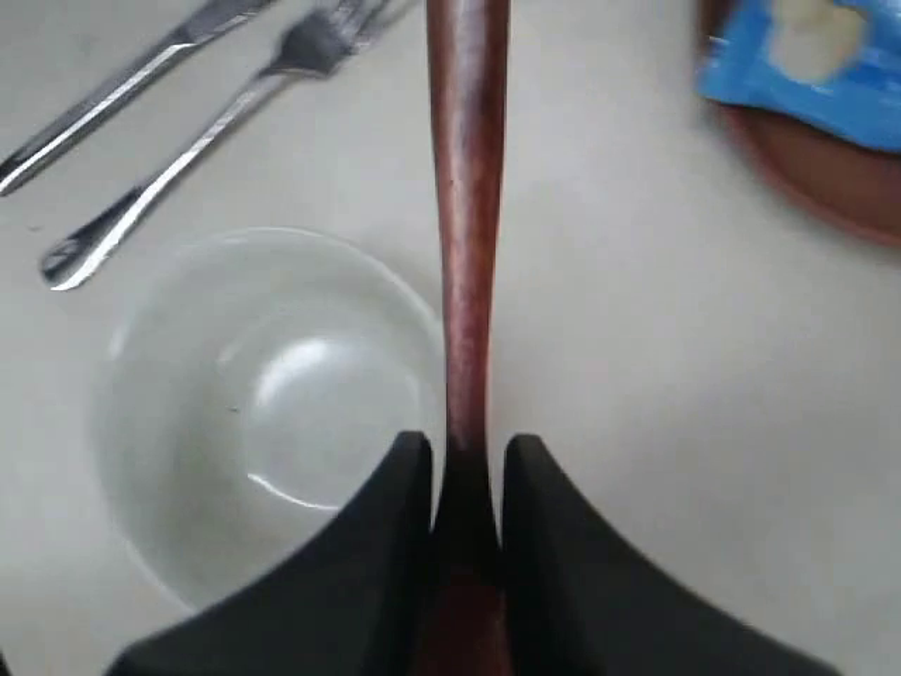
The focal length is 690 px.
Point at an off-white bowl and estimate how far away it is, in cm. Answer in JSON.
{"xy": [261, 409], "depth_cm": 27.2}
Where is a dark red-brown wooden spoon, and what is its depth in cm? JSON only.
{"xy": [468, 211], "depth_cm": 10.3}
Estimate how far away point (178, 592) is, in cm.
22.8
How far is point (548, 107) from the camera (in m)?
0.257
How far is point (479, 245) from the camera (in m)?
0.105
